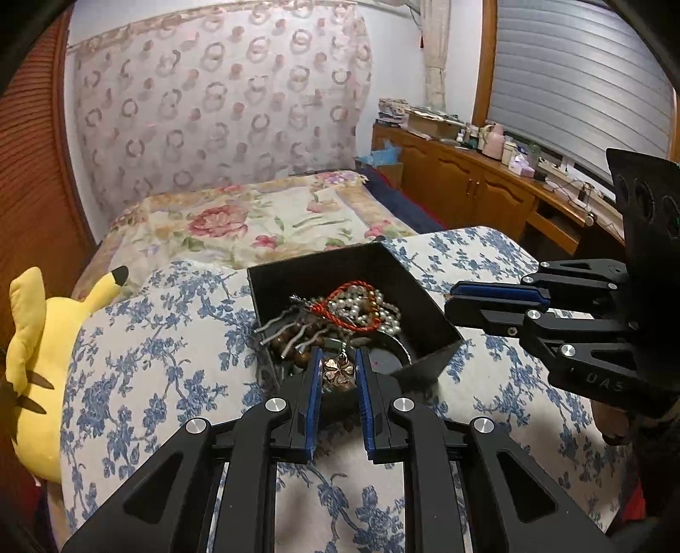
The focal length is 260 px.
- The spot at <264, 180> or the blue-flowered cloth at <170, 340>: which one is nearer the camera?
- The blue-flowered cloth at <170, 340>
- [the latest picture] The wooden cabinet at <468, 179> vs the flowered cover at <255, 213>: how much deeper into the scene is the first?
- 0.314 metres
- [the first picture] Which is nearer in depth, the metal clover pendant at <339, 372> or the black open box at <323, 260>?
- The metal clover pendant
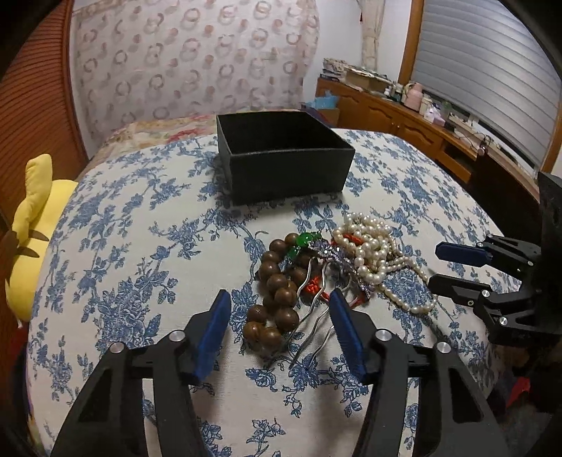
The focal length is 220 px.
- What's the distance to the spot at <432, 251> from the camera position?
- 0.196 metres
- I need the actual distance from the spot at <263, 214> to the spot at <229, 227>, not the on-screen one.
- 0.035 metres
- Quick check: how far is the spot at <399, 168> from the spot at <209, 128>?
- 1.080 metres
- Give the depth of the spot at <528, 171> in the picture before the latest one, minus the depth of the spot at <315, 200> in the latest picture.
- 0.861 metres
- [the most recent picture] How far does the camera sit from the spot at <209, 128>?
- 1.060 metres
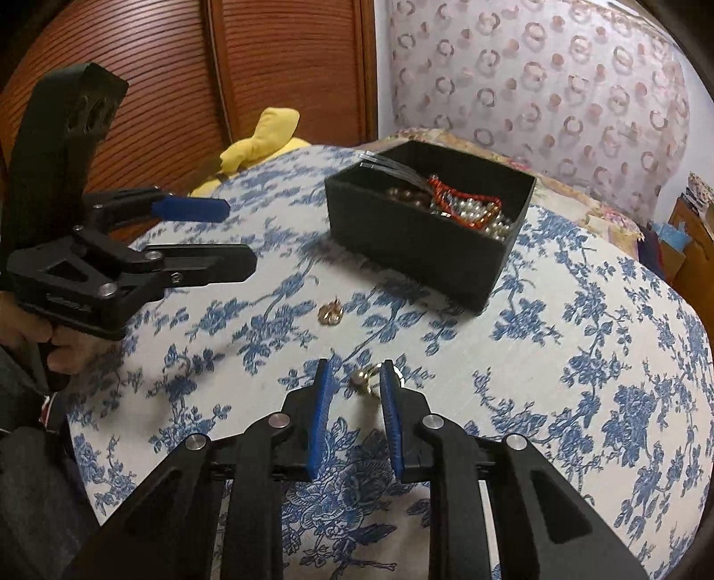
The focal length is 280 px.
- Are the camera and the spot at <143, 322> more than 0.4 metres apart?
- No
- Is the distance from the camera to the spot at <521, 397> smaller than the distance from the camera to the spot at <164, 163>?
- Yes
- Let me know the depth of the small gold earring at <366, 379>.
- 0.142 metres
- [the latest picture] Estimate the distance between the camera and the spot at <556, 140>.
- 1.258 metres
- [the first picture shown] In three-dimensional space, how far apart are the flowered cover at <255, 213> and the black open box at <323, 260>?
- 0.897 metres
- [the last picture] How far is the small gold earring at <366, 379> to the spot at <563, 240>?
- 0.237 metres
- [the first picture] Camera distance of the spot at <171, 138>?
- 1.350 metres
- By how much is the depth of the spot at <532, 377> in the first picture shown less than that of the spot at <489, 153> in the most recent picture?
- 0.926 metres
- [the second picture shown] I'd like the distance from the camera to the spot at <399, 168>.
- 0.317 metres
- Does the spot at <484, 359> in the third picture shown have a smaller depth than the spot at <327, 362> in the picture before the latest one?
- No
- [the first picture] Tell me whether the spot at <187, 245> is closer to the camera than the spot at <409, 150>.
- Yes
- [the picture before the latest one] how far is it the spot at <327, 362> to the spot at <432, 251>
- 0.169 metres
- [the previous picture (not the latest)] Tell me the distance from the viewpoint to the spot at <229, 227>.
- 0.191 metres
